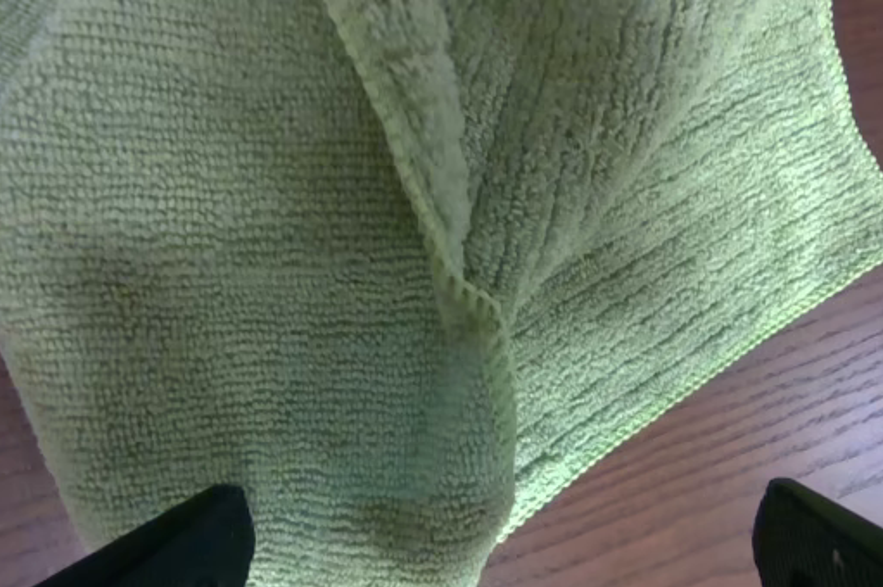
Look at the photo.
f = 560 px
Question: How far is the yellow-green cloth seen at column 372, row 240 from me, looking through this camera? Round it.
Answer: Around 4 inches

Question: Sighting down the gripper, is the yellow-green cloth within 1 inch of that line? (Y/N)
Answer: N

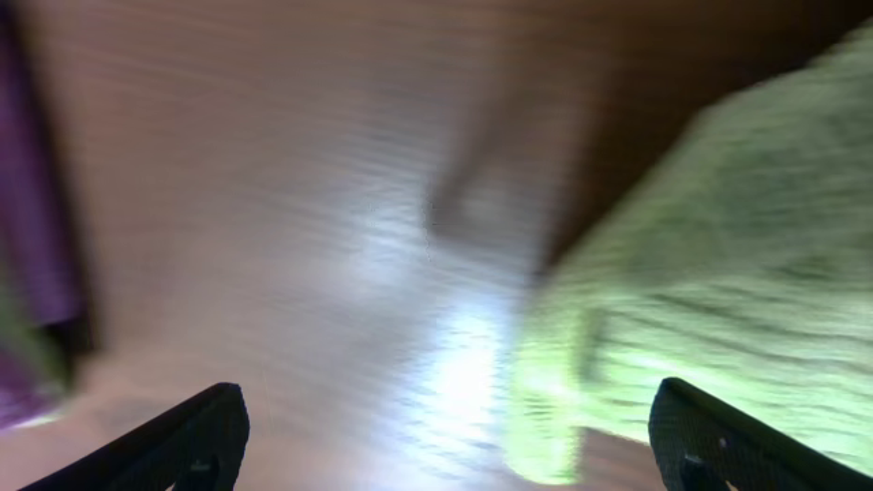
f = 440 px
Question: How far is the magenta cloth seen at column 34, row 240 from me, looking through this camera? Round it.
Answer: Around 7 inches

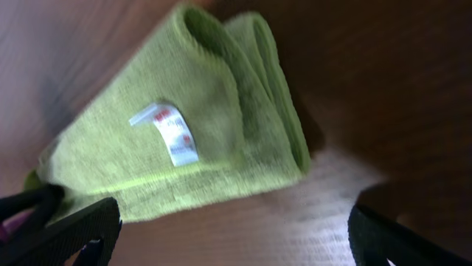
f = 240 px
Question: How far is the light-green microfibre cloth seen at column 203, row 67 from me, looking through this camera? Round it.
Answer: Around 4 inches

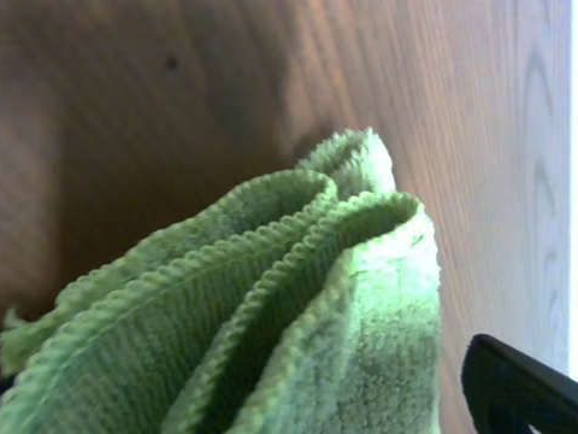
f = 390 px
Question: How far is the light-green microfibre cloth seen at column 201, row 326 from me, looking through this camera? Round it.
Answer: Around 3 inches

